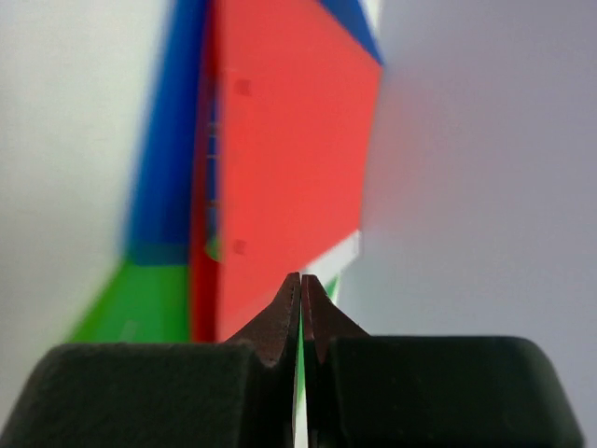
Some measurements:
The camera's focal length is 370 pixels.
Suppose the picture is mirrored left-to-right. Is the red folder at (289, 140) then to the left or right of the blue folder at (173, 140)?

left

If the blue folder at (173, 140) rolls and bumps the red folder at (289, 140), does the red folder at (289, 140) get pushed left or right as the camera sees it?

right

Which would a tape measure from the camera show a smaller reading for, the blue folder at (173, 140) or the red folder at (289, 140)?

the blue folder

